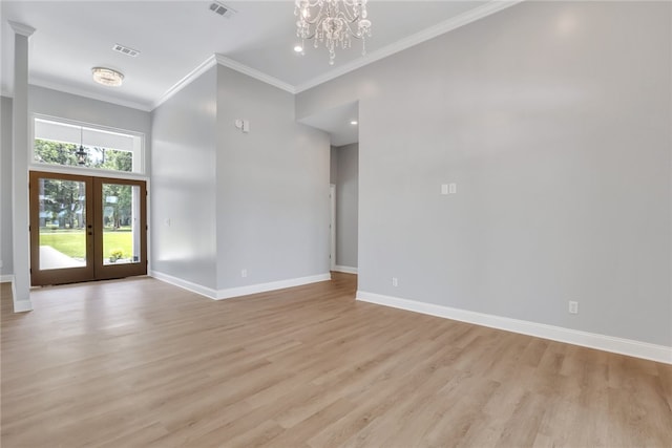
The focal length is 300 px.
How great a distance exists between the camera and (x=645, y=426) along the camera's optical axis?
70.0 inches

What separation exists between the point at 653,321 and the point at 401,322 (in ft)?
7.37

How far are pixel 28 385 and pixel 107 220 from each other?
5.06 meters

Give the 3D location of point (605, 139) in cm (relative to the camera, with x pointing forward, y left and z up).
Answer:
(283, -254, 80)

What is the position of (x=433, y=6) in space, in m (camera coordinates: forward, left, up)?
(3.48, -1.13, 2.52)

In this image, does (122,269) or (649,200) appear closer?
(649,200)

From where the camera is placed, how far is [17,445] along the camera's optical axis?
1568 millimetres

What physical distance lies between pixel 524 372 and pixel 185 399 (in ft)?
8.36

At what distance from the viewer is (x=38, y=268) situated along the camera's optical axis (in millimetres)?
5570

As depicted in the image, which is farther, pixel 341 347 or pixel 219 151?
pixel 219 151

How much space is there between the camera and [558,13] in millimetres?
3051

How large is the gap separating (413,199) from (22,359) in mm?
4327

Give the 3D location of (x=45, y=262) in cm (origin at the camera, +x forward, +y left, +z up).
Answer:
(565, 546, -73)

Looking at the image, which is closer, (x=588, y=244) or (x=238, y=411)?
(x=238, y=411)

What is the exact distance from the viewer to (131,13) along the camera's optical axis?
3.67m

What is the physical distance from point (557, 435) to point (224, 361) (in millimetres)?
2375

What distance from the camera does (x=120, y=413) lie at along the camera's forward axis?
186 centimetres

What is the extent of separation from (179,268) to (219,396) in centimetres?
425

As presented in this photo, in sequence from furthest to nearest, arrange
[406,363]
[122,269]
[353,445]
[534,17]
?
[122,269]
[534,17]
[406,363]
[353,445]

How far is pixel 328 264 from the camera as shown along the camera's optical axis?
647 centimetres

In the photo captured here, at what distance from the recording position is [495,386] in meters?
2.20

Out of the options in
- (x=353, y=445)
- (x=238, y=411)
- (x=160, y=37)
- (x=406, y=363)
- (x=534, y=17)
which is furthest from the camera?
(x=160, y=37)

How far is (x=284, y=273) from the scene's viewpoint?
219 inches
